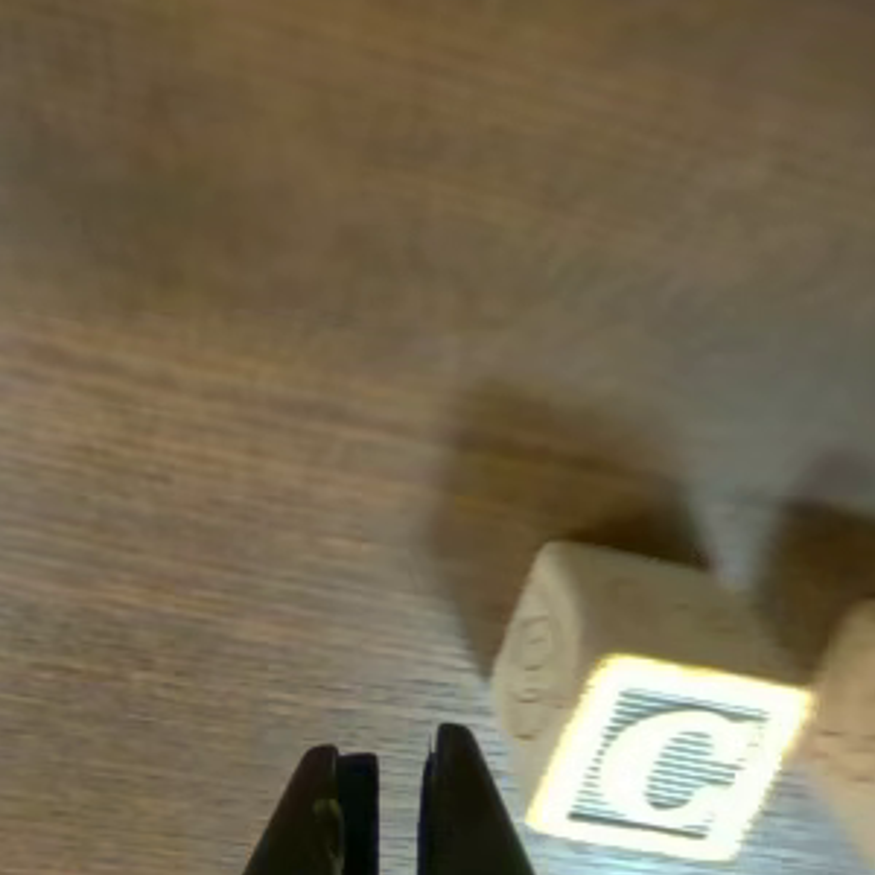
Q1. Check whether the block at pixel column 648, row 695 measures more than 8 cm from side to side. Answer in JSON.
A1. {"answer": false}

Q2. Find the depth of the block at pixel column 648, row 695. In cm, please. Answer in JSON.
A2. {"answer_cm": 11.9}

